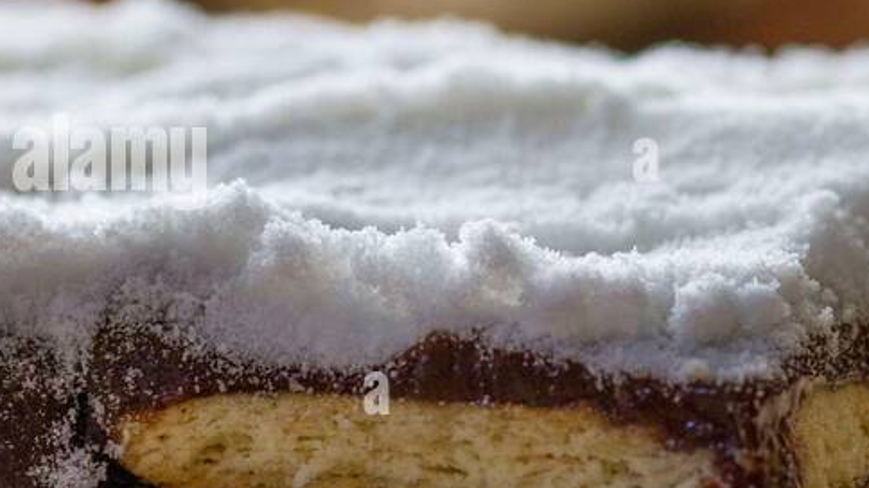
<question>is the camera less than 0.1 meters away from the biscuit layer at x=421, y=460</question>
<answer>No</answer>
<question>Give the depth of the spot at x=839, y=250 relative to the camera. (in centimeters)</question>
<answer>Approximately 20.4 centimeters</answer>
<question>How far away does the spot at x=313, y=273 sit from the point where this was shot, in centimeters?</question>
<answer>Approximately 19.8 centimeters</answer>
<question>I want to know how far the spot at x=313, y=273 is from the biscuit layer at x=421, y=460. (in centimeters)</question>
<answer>Approximately 1.1 centimeters</answer>
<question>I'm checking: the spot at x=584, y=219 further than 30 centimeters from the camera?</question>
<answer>No</answer>
